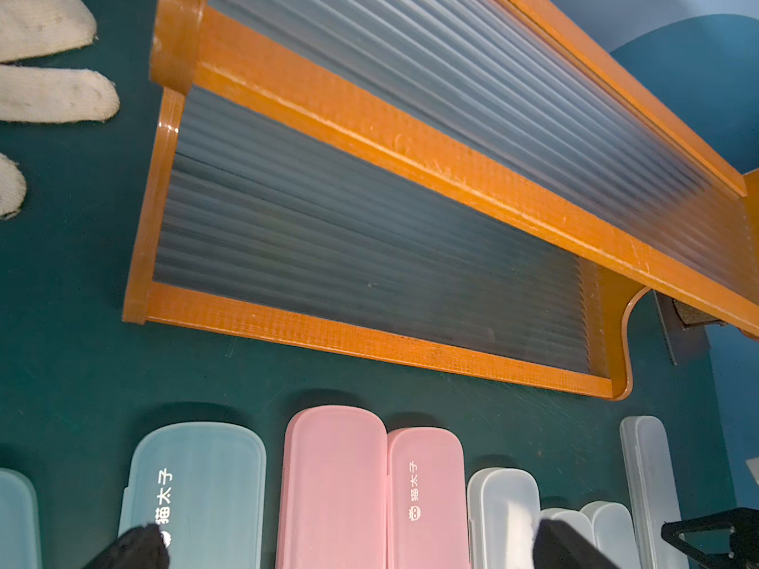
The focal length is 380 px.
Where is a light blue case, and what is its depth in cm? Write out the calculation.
Pixel: (198, 464)
Edge pixels: (120, 521), (262, 527)
Size in pixels = √((262 - 120)² + (527 - 521)²) = 142 px
True size ≈ 7.4 cm
Depth = focal length × true size / size in pixels = 380 × 7.4 / 142 = 19.8 cm
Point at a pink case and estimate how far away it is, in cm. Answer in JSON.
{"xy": [428, 507], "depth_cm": 28.7}
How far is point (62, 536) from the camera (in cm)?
19.1
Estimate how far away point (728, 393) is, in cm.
61.0
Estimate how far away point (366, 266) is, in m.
0.304
